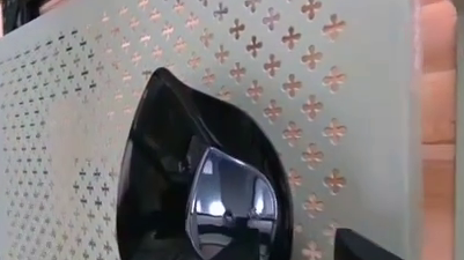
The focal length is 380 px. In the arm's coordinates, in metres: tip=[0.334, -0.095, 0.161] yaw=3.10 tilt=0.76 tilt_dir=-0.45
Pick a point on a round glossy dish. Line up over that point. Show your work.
Round glossy dish: pixel (201, 218)
Where the gripper would land: (456, 191)
Gap right in the picture ≈ -0.025 m
Gap up in the picture ≈ 0.006 m (as if seen from straight overhead; perspective puts the point's pixel below the landing spot)
Picture right, in the arm's axes = (cos(yaw), sin(yaw)) = (cos(3.10), sin(3.10)) = (-0.999, 0.042)
Picture up, in the arm's axes = (-sin(yaw), cos(yaw)) = (-0.042, -0.999)
Move = gap right * picture right + gap up * picture up = -0.025 * (-0.999, 0.042) + 0.006 * (-0.042, -0.999) = (0.025, -0.007) m
Target = tip + move = (0.334, -0.095) + (0.025, -0.007) = (0.359, -0.102) m
Distance to move = sqrt(0.025^2 + (-0.007)^2) = 0.026 m
Lined up to begin with (within 0.02 m)? 0.026 >= 0.02, so no
